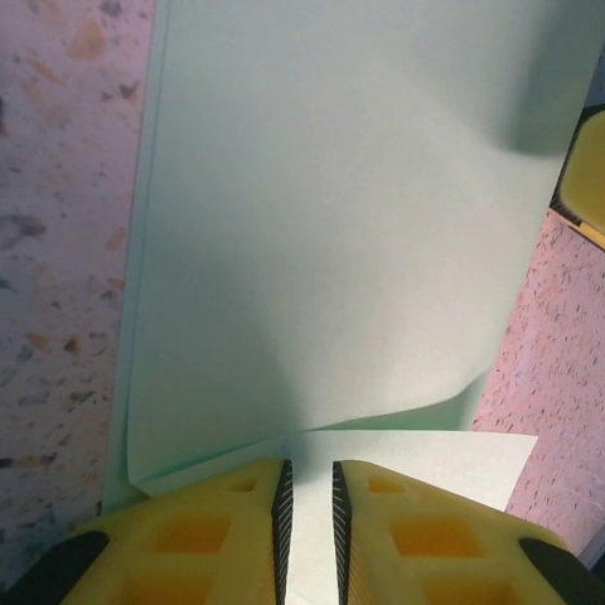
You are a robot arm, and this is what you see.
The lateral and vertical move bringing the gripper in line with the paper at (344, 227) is 1 cm right and 5 cm up.
